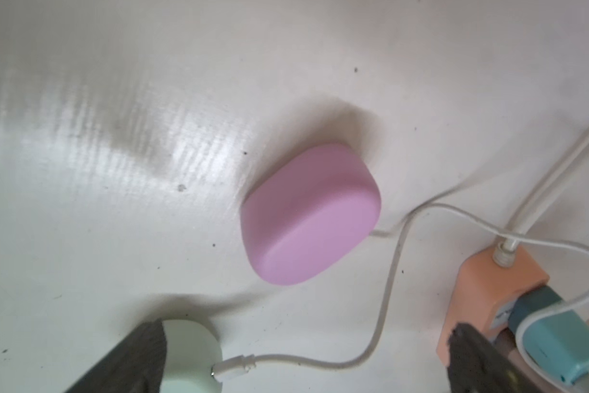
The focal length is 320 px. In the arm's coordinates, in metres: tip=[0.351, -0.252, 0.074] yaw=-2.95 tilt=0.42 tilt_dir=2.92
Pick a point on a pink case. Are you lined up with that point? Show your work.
Pink case: at (312, 211)
Where the gripper would land: (273, 250)
Error right in the picture ~ 0.016 m
Error up in the picture ~ 0.014 m
Picture right, in the arm's axes = (cos(yaw), sin(yaw)) = (cos(-2.95), sin(-2.95)) = (-0.982, -0.190)
Picture up, in the arm's axes = (-sin(yaw), cos(yaw)) = (0.190, -0.982)
Move = error right * picture right + error up * picture up = 0.016 * (-0.982, -0.190) + 0.014 * (0.190, -0.982) = (-0.013, -0.017) m
New position = tip + move = (0.351, -0.252) + (-0.013, -0.017) = (0.338, -0.269) m
Distance to move = sqrt((-0.013)**2 + (-0.017)**2) = 0.021 m
Lined up (within 0.02 m)? 0.021 >= 0.02, so no
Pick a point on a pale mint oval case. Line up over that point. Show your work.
Pale mint oval case: at (190, 389)
Where the gripper would land: (273, 250)
Error right in the picture ~ -0.045 m
Error up in the picture ~ -0.074 m
Picture right, in the arm's axes = (cos(yaw), sin(yaw)) = (cos(-2.95), sin(-2.95)) = (-0.982, -0.190)
Picture up, in the arm's axes = (-sin(yaw), cos(yaw)) = (0.190, -0.982)
Move = error right * picture right + error up * picture up = -0.045 * (-0.982, -0.190) + (-0.074) * (0.190, -0.982) = (0.030, 0.081) m
New position = tip + move = (0.351, -0.252) + (0.030, 0.081) = (0.381, -0.171) m
Distance to move = sqrt(0.030**2 + 0.081**2) = 0.086 m
Already lined up (within 0.02 m)? 0.086 >= 0.02, so no
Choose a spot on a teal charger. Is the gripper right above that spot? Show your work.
Teal charger: at (562, 343)
Where the gripper would land: (273, 250)
Error right in the picture ~ 0.164 m
Error up in the picture ~ -0.106 m
Picture right, in the arm's axes = (cos(yaw), sin(yaw)) = (cos(-2.95), sin(-2.95)) = (-0.982, -0.190)
Picture up, in the arm's axes = (-sin(yaw), cos(yaw)) = (0.190, -0.982)
Move = error right * picture right + error up * picture up = 0.164 * (-0.982, -0.190) + (-0.106) * (0.190, -0.982) = (-0.181, 0.073) m
New position = tip + move = (0.351, -0.252) + (-0.181, 0.073) = (0.170, -0.179) m
Distance to move = sqrt((-0.181)**2 + 0.073**2) = 0.195 m
Lined up (within 0.02 m)? 0.195 >= 0.02, so no
